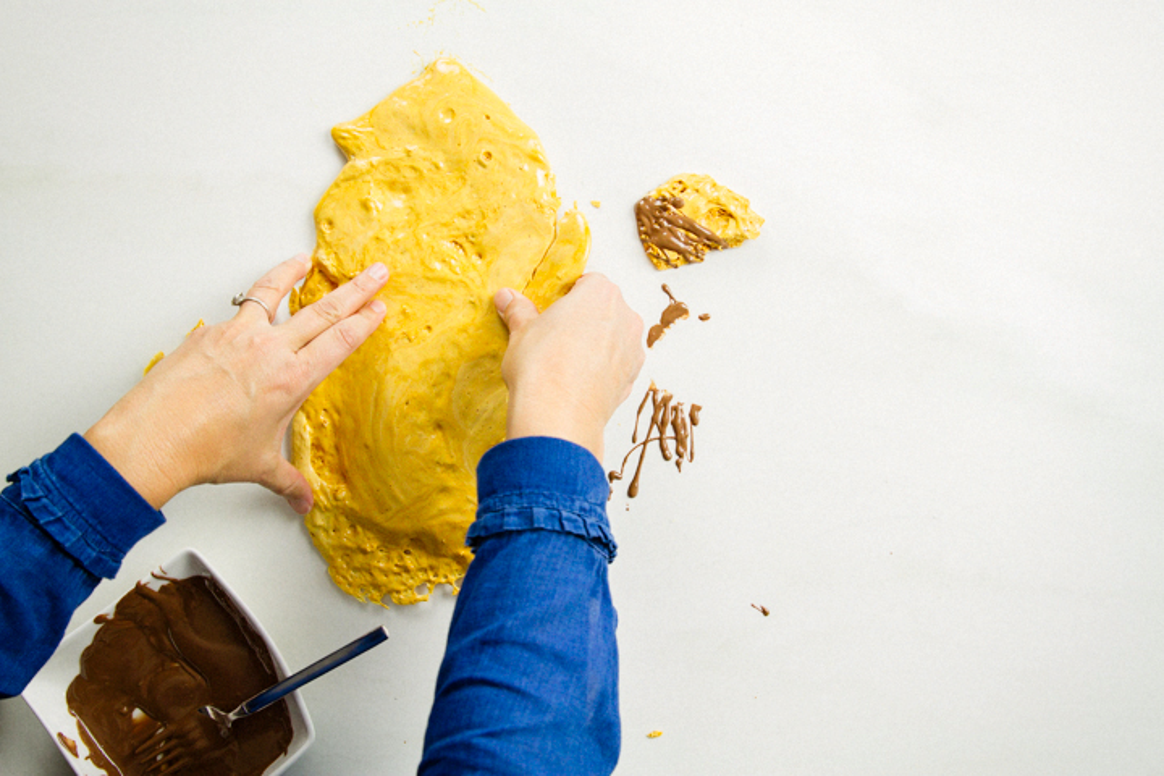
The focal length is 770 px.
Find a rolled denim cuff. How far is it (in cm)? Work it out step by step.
Location: (542, 492)
Opposite edges: (477, 480), (605, 503)
Size in pixels = sqrt((605 - 477)**2 + (503 - 480)**2) = 130 px
Actual size ~ 7.5 cm
Distance = focal length * actual size / size in pixels = 770 * 7.5 / 130 = 44.4 cm
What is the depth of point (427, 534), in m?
0.631
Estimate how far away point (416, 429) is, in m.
0.612
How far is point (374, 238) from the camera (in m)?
0.625
